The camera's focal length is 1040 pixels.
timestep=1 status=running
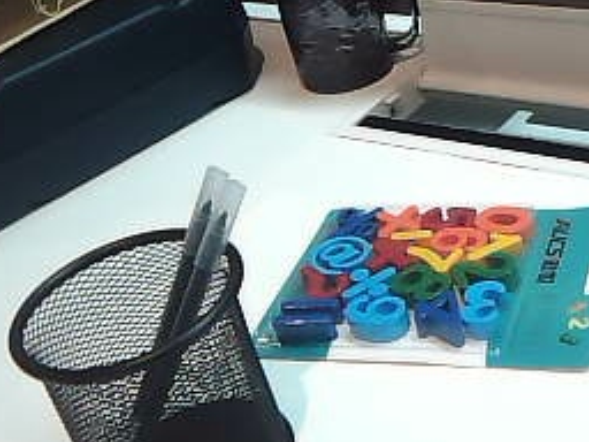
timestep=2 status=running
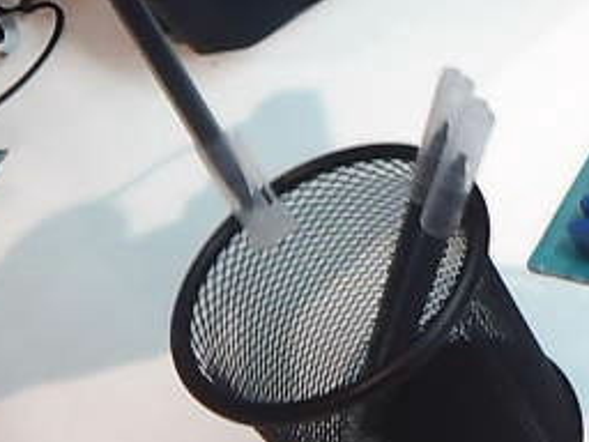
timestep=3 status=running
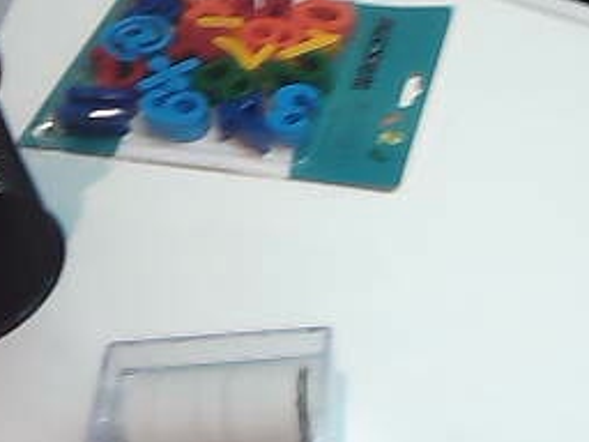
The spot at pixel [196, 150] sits 483 millimetres from the camera.
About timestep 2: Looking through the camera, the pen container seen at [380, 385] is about 246 millimetres away.
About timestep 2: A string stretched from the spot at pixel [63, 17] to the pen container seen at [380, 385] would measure 520 millimetres.
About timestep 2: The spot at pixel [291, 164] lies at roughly 485 millimetres from the camera.
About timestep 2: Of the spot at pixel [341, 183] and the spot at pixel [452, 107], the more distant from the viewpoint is the spot at pixel [341, 183].
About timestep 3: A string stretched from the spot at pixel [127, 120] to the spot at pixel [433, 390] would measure 200 millimetres.
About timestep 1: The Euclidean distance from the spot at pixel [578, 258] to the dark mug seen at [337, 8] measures 300 millimetres.
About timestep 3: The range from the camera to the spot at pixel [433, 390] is 384 millimetres.
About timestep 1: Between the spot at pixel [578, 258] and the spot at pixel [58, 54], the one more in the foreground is the spot at pixel [578, 258].
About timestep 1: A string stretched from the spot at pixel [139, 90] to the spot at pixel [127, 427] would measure 379 millimetres.
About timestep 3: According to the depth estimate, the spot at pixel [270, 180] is 467 millimetres from the camera.
